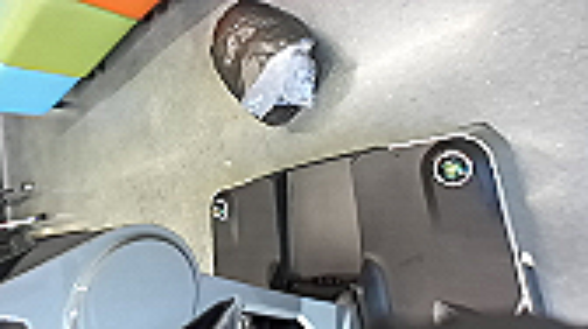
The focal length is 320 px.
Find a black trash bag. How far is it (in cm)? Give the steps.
Position in the image: (264, 43)
Edges: (230, 84), (308, 31)
Apparent size = √((308 - 230)² + (84 - 31)²) = 94 px
Physical size ≈ 24.9 cm
Distance = focal length × physical size / apparent size = 320 × 24.9 / 94 = 84.8 cm
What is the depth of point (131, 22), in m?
1.319
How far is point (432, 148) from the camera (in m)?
0.505
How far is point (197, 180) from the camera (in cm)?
127.8
